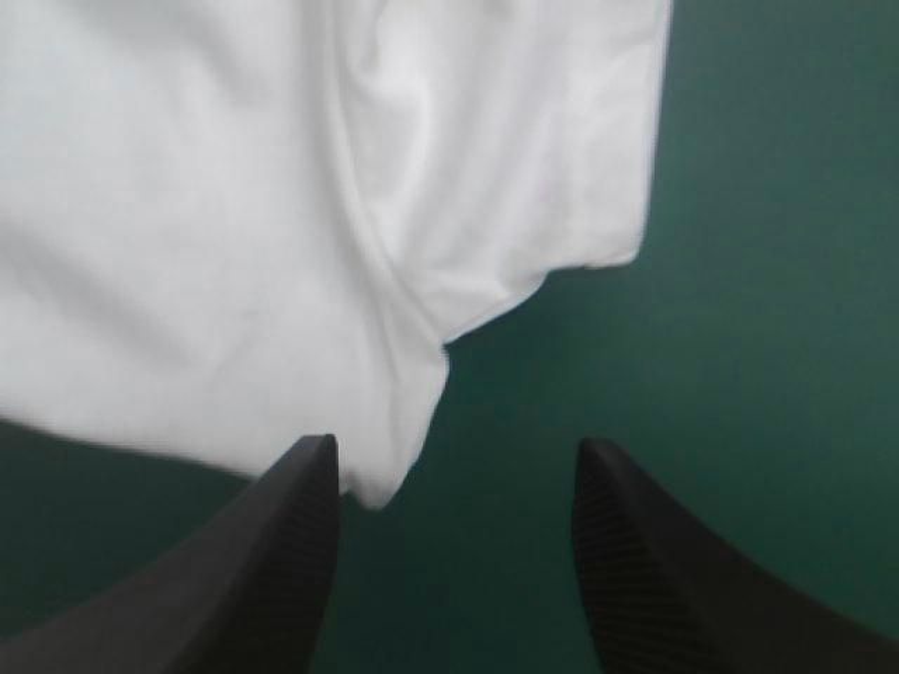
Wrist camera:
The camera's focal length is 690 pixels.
What's the along-axis gap between the gripper tips and the white cloth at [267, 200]?
A) 19.5 centimeters B) 9.1 centimeters C) 6.2 centimeters D) 13.3 centimeters

B

how far left right up down to get on the white cloth
A) left by 5.3 centimeters and up by 3.2 centimeters B) left by 5.3 centimeters and down by 3.2 centimeters C) right by 5.3 centimeters and up by 3.2 centimeters D) right by 5.3 centimeters and down by 3.2 centimeters

A

